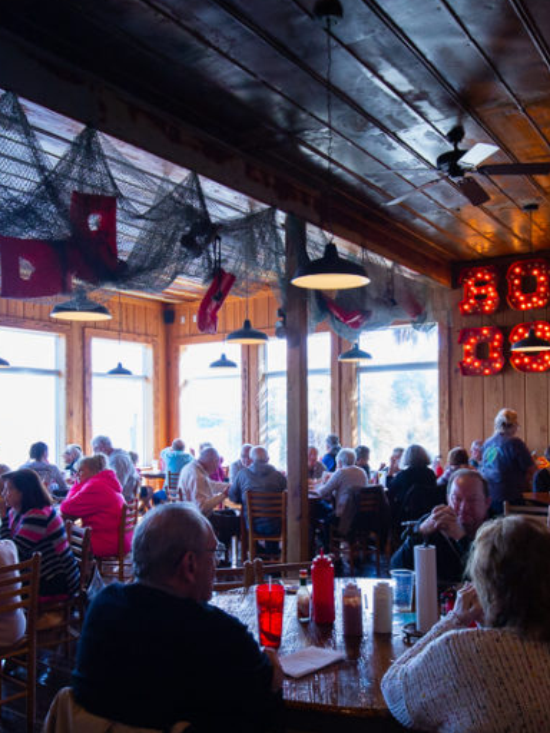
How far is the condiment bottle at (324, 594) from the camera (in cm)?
242.2
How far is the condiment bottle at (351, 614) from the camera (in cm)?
227.5
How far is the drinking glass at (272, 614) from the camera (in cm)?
213.7
